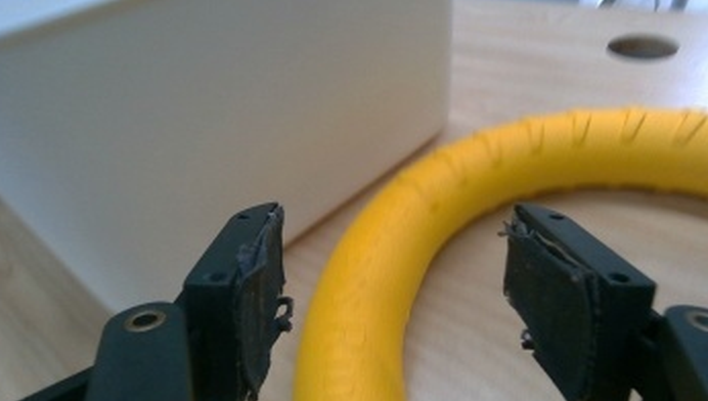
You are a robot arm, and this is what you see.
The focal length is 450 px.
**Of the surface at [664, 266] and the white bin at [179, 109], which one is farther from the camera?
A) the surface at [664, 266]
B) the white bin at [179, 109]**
A

